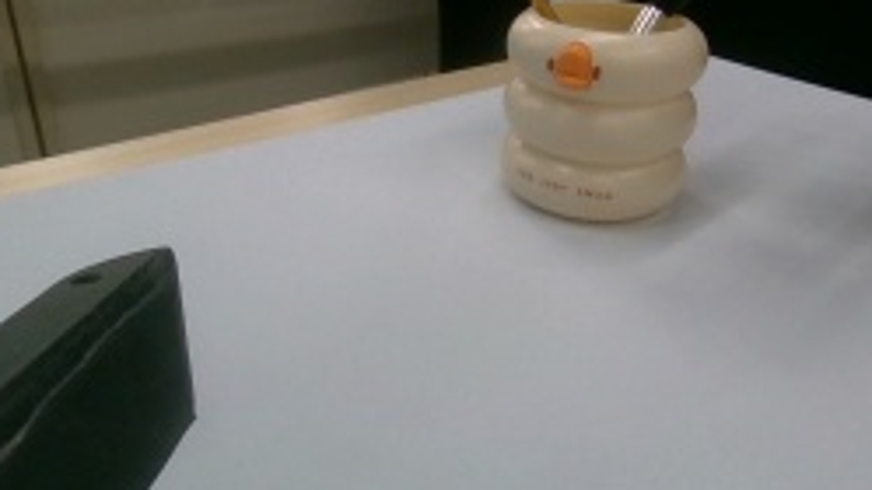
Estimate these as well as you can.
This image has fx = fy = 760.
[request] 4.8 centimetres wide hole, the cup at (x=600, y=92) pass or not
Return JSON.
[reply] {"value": false}
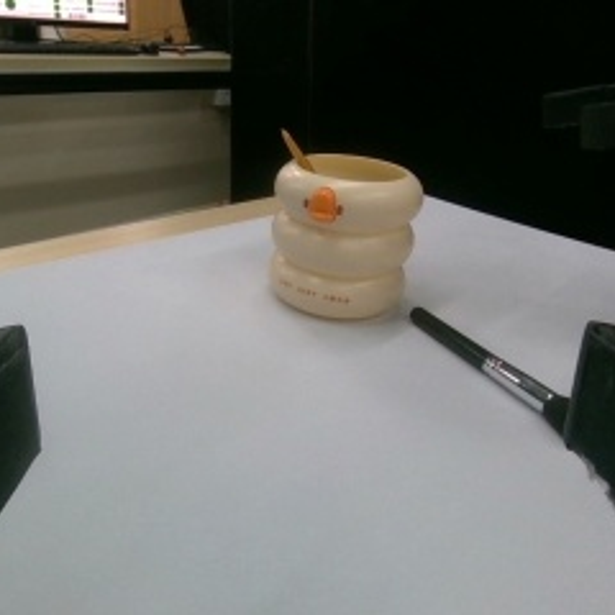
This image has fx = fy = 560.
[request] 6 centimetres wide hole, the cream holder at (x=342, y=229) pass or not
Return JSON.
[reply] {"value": false}
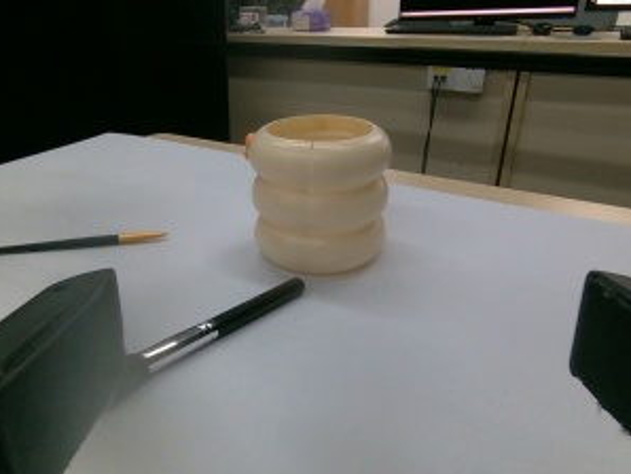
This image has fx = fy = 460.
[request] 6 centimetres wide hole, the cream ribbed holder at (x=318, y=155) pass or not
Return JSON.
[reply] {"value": false}
